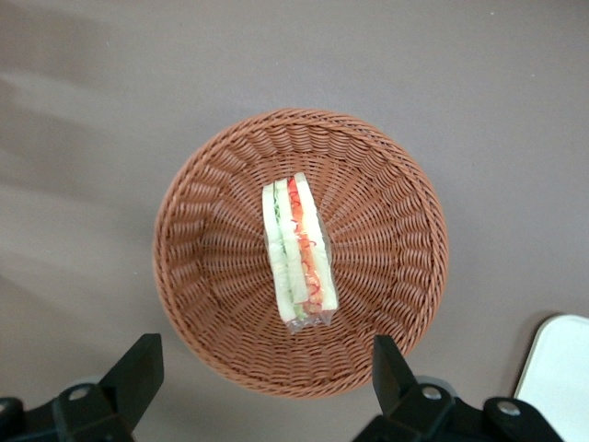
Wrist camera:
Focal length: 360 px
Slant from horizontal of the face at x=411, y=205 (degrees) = 62 degrees
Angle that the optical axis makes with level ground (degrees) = 84 degrees
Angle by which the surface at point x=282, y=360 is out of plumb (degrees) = 34 degrees
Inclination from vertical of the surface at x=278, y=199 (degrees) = 44 degrees
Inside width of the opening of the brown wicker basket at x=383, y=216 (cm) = 27.3 cm
